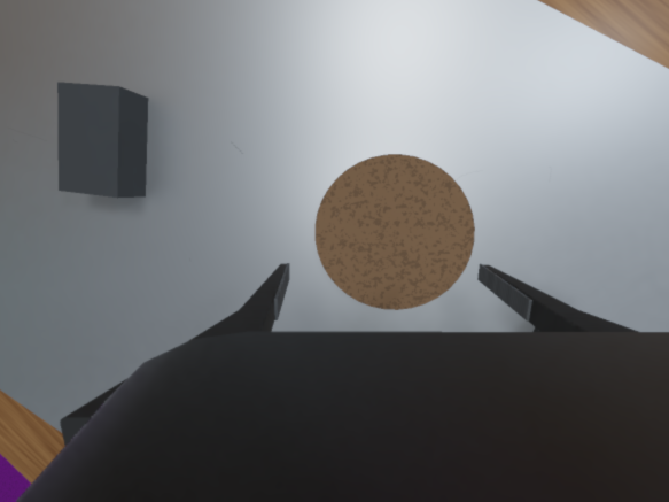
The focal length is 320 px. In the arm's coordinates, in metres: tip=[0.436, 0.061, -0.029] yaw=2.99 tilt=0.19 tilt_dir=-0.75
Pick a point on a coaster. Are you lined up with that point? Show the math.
Coaster: at (395, 231)
Spot straight below the gripper: (382, 248)
Offset right in the picture ≈ 0.008 m
Offset up in the picture ≈ 0.010 m
Picture right, in the arm's axes = (cos(yaw), sin(yaw)) = (cos(2.99), sin(2.99)) = (-0.989, 0.151)
Picture up, in the arm's axes = (-sin(yaw), cos(yaw)) = (-0.151, -0.989)
Move = offset right × picture right + offset up × picture up = 0.008 × (-0.989, 0.151) + 0.010 × (-0.151, -0.989) = (-0.009, -0.009) m
New position = tip + move = (0.436, 0.061) + (-0.009, -0.009) = (0.427, 0.052) m
Distance to move = √((-0.009)² + (-0.009)²) = 0.013 m
Lined up (within 0.02 m)? 0.013 < 0.02, so yes
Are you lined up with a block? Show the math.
Block: at (102, 140)
Spot straight below the gripper: (382, 248)
Offset right in the picture ≈ -0.175 m
Offset up in the picture ≈ 0.066 m
Picture right, in the arm's axes = (cos(yaw), sin(yaw)) = (cos(2.99), sin(2.99)) = (-0.989, 0.151)
Picture up, in the arm's axes = (-sin(yaw), cos(yaw)) = (-0.151, -0.989)
Move = offset right × picture right + offset up × picture up = -0.175 × (-0.989, 0.151) + 0.066 × (-0.151, -0.989) = (0.163, -0.092) m
New position = tip + move = (0.436, 0.061) + (0.163, -0.092) = (0.599, -0.031) m
Distance to move = √(0.163² + (-0.092)²) = 0.187 m
Lined up (within 0.02 m)? 0.187 ≥ 0.02, so no
